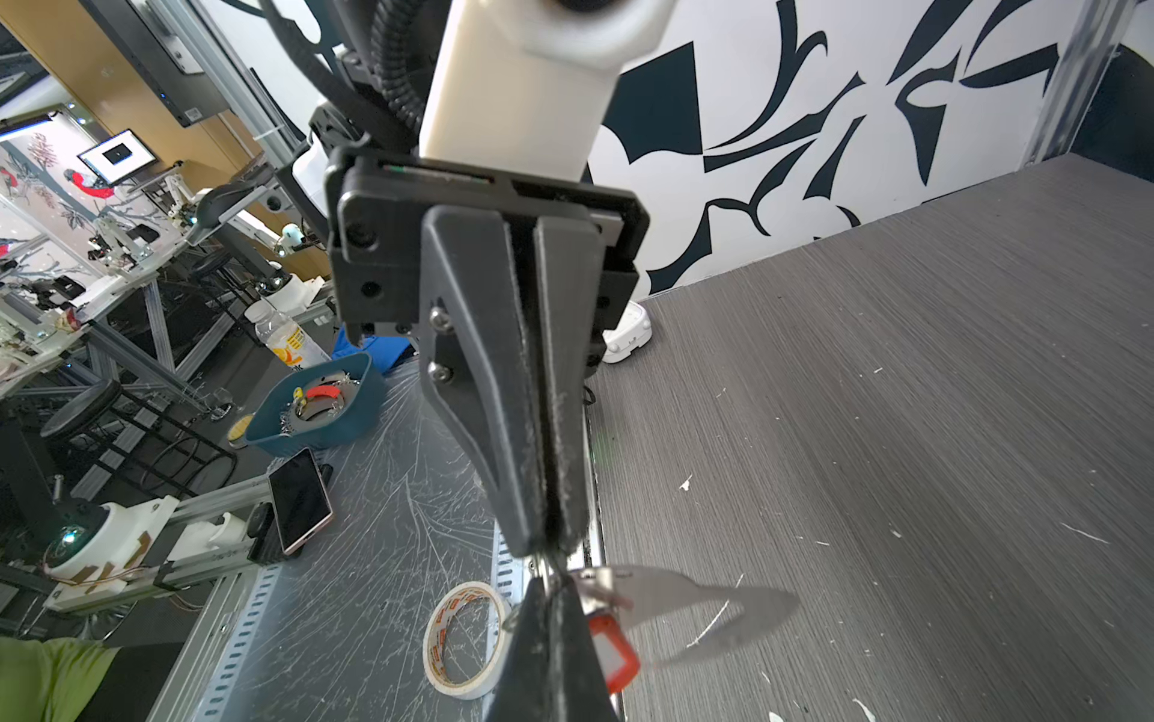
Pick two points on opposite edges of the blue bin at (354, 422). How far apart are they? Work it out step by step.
True span ≈ 25.8 cm
Edges: (246, 432), (385, 386)
Span in the image = √((385 − 246)² + (432 − 386)²) = 146 px
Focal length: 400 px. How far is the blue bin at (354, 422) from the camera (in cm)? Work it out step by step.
Distance from the camera = focal length × true span / span in the image = 400 × 25.8 / 146 = 70.7 cm
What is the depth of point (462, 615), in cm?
43.3
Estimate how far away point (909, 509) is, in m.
0.357
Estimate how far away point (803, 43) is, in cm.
51.6
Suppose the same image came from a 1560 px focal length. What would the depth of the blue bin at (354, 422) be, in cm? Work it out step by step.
Distance from the camera = focal length × true span / span in the image = 1560 × 25.8 / 146 = 275.7 cm
